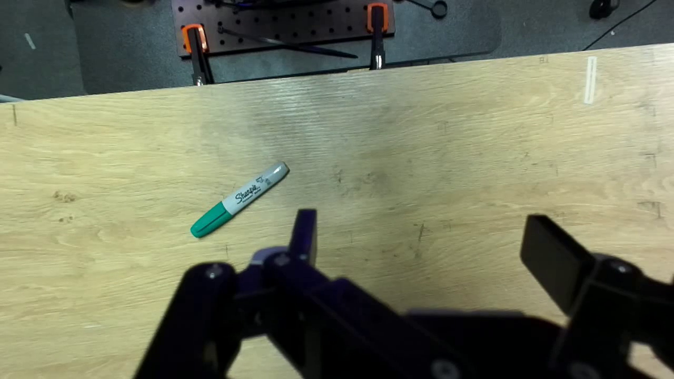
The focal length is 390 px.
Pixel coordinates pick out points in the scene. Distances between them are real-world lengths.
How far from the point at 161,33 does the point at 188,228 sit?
0.276m

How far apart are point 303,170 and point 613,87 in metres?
0.396

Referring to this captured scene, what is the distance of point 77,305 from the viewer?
18.66 inches

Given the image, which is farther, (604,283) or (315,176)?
(315,176)

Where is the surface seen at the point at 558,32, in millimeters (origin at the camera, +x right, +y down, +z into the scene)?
(634, -455, 1120)

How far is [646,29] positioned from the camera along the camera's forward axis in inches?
44.53

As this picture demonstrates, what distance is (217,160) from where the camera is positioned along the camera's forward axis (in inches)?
18.46

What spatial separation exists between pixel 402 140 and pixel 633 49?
30.6 centimetres

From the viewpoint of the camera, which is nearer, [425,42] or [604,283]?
[604,283]

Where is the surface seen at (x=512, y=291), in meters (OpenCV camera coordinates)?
(0.216, 0.128, 0.485)

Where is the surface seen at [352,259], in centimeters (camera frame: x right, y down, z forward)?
(1.5, 8.7, 47.9)

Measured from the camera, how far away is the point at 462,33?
2.177 feet

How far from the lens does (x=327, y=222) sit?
476 millimetres

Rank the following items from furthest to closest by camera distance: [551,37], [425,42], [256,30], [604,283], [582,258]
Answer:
[551,37]
[425,42]
[256,30]
[582,258]
[604,283]

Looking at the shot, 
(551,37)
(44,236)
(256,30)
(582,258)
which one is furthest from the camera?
(551,37)

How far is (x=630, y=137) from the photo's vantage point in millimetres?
481

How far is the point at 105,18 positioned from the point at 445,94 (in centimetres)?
46.9

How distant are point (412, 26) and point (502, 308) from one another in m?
0.468

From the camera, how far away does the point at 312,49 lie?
568 millimetres

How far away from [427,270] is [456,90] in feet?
0.739

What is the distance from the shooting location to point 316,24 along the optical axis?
22.61 inches

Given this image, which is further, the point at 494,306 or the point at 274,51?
the point at 274,51

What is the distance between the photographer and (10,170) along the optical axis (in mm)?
466
